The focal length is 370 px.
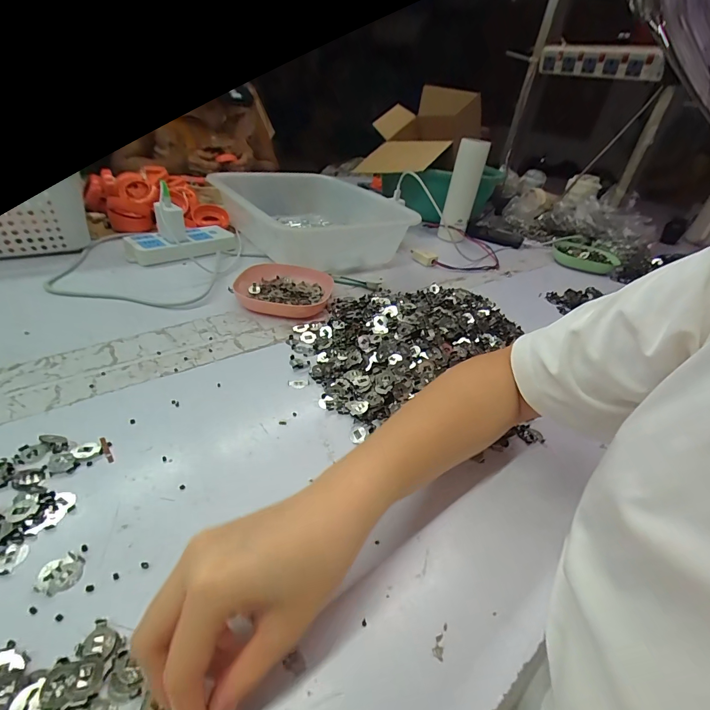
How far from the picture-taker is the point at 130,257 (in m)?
0.598

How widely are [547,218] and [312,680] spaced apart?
1.172 metres

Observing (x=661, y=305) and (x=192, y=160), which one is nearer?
(x=661, y=305)

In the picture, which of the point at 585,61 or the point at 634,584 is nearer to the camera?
the point at 634,584

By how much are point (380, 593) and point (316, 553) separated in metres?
0.088

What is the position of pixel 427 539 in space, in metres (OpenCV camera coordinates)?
(0.053, 0.136, 0.276)

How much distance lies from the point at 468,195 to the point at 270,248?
1.668 ft

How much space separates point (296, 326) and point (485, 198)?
814mm

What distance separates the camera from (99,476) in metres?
0.285

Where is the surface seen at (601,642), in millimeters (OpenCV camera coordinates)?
(110, 129, 167)

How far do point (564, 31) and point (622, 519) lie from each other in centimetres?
137.5

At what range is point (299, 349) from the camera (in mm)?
456

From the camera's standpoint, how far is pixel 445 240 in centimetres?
92.6

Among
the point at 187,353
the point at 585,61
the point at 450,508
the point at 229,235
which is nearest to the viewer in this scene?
the point at 450,508

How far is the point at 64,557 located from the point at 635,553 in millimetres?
318

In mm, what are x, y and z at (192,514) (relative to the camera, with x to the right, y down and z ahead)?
(-117, 115, 270)

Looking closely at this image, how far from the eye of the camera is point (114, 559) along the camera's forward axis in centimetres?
23.7

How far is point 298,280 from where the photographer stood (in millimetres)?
601

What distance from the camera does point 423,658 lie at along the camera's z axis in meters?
0.216

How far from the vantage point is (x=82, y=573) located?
22.9 cm

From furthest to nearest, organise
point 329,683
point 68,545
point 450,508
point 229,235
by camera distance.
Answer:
point 229,235 > point 450,508 > point 68,545 > point 329,683

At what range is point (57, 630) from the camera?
0.672ft

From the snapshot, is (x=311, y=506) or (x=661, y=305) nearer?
(x=311, y=506)
